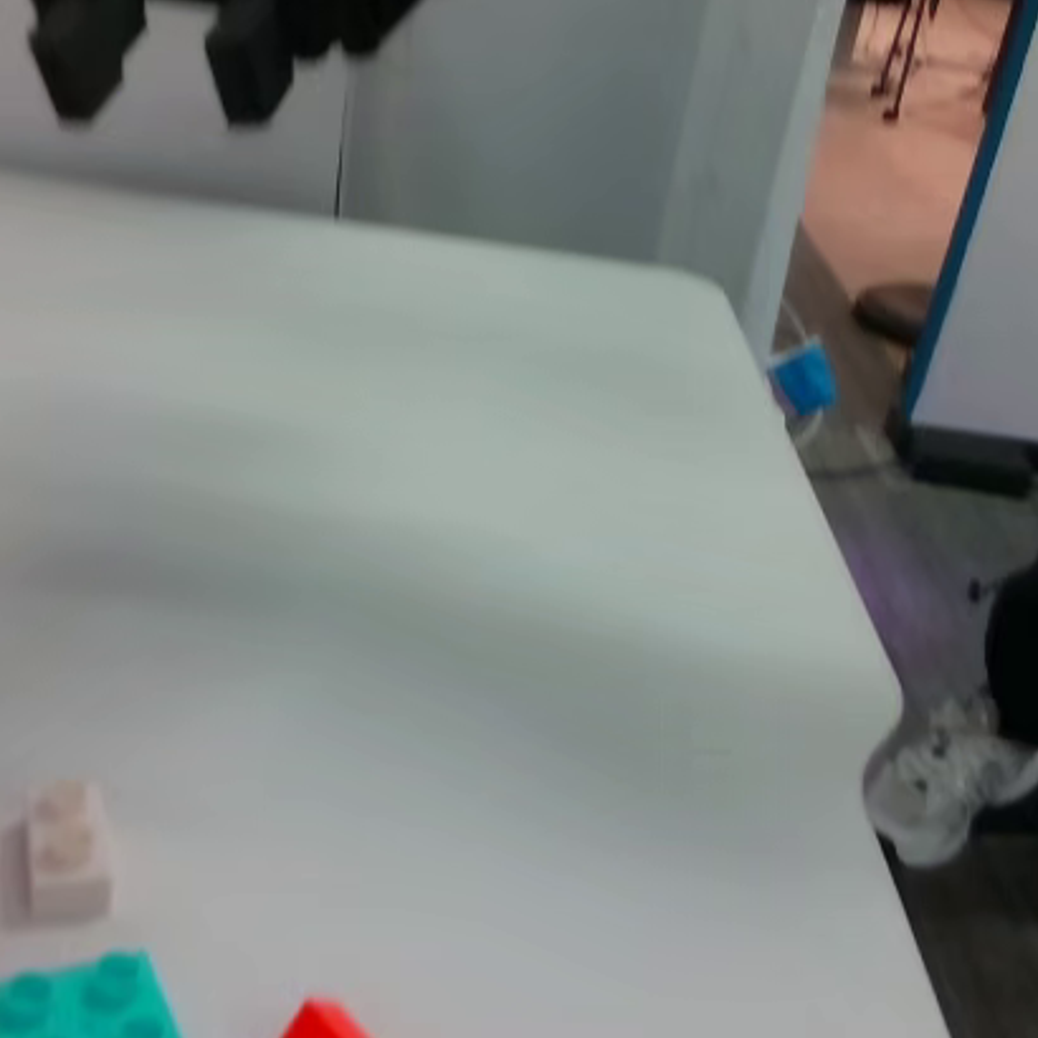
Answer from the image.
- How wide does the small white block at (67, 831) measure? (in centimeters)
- about 1.6 cm
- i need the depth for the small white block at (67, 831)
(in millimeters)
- about 320 mm
